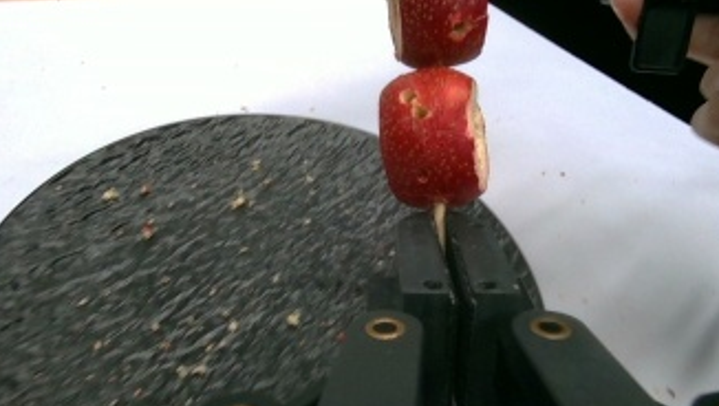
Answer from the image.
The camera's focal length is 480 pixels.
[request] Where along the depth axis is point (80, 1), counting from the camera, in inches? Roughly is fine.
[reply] 14 inches
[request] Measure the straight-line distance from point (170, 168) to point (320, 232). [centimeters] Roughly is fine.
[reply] 7 centimeters
